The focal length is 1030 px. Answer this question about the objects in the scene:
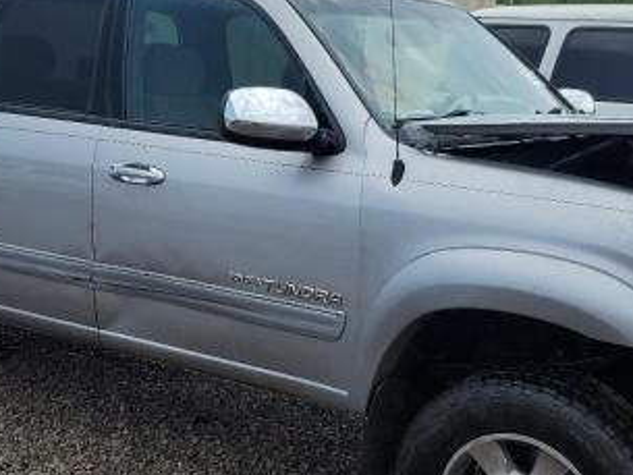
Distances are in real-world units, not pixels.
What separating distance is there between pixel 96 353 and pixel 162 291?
193 centimetres

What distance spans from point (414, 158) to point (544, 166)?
39 cm

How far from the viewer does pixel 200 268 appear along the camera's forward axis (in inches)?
138

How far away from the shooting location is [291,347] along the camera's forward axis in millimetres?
3382

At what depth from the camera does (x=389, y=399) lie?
10.6 feet

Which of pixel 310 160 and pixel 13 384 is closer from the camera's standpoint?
pixel 310 160

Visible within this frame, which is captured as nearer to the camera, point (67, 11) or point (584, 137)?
point (584, 137)

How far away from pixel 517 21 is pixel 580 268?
5.13 meters

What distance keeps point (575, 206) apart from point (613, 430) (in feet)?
2.03

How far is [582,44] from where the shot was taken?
7.32 m

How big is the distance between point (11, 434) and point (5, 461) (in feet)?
0.93

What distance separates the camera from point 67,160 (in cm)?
384

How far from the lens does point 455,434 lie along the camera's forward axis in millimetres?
2979

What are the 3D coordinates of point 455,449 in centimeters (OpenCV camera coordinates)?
(41, 62, 299)

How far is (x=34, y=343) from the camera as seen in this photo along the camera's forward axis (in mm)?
5588

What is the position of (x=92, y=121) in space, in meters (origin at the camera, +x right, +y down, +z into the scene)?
(-0.84, -0.44, 3.87)

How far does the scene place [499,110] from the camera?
12.5 feet

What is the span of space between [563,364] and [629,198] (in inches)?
20.8

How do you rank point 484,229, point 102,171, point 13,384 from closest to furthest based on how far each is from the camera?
point 484,229 → point 102,171 → point 13,384

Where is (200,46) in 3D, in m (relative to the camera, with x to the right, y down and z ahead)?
(-0.42, -0.69, 3.74)

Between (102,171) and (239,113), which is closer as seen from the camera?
(239,113)

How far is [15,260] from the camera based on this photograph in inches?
158

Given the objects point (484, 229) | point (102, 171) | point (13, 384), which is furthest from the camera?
point (13, 384)
